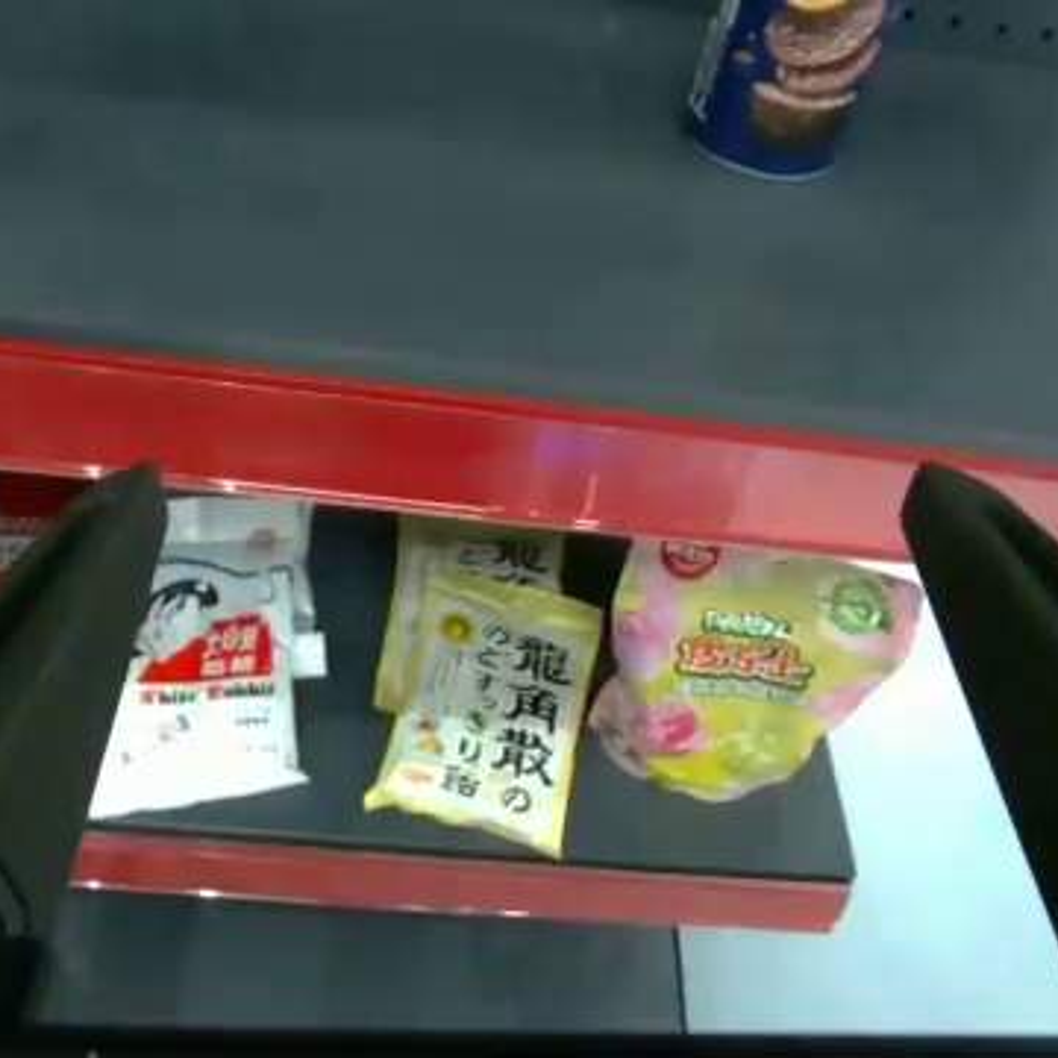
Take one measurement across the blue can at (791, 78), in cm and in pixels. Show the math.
True size ≈ 6.2 cm
Edges: (702, 51), (857, 98)
Apparent size = √((857 − 702)² + (98 − 51)²) = 162 px
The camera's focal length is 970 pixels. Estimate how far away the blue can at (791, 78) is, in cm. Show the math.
Distance = focal length × true size ÷ apparent size = 970 × 6.2 ÷ 162 = 37.1 cm
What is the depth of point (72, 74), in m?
0.380
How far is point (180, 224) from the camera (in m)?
0.324
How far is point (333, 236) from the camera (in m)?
0.331
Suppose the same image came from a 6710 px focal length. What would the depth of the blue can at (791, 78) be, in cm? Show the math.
Distance = focal length × true size ÷ apparent size = 6710 × 6.2 ÷ 162 = 256.8 cm
